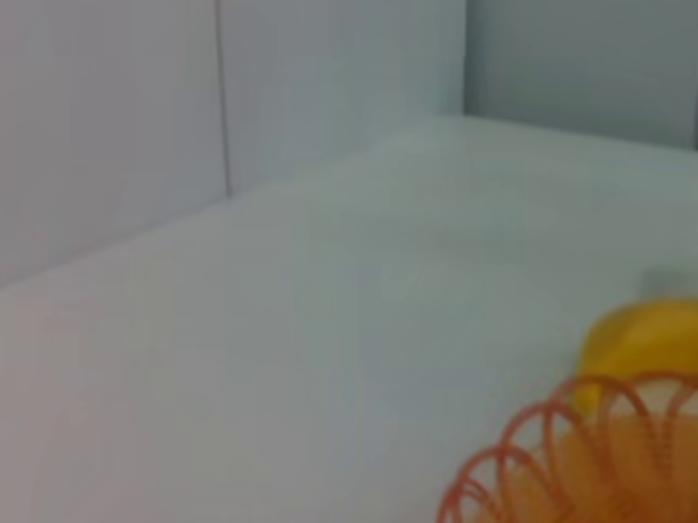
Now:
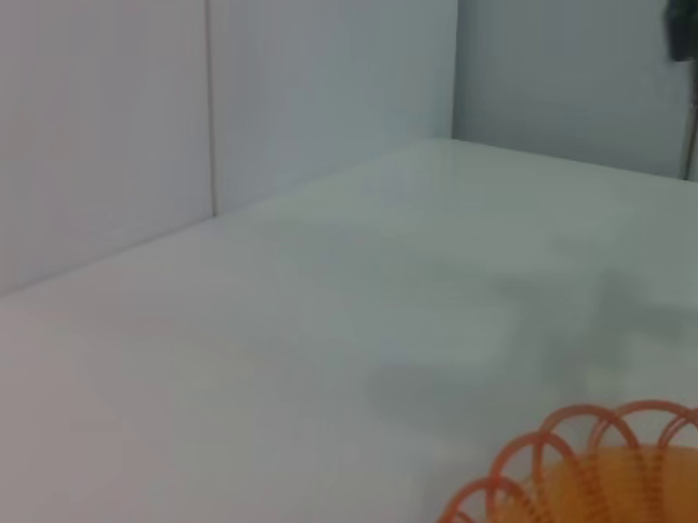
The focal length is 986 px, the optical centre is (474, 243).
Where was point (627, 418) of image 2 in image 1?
[636, 387]
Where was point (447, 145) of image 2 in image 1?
[460, 122]
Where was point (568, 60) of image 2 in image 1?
[580, 32]
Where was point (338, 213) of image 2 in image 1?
[352, 191]
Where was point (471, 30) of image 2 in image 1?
[482, 4]
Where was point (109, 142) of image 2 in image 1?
[123, 125]
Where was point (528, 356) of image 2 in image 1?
[541, 328]
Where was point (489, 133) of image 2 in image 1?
[502, 108]
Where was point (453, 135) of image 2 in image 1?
[467, 110]
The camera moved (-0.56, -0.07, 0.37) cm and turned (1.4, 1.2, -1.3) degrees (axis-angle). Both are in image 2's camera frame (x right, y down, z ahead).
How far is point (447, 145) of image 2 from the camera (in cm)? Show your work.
In image 1: (460, 122)
Lens distortion: small
Corrected for the turn = (460, 122) rotated by (-1.4, -1.2, 1.3) degrees = (442, 146)
Shift in x = 442 - 447 = -5 px, too small to triangulate
Depth ~ 96.0 cm
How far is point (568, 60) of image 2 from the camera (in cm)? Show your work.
In image 1: (580, 32)
Lens distortion: small
Corrected for the turn = (580, 32) rotated by (-1.4, -1.2, 1.3) degrees = (563, 60)
Shift in x = 563 - 568 = -5 px, too small to triangulate
Depth ~ 94.4 cm
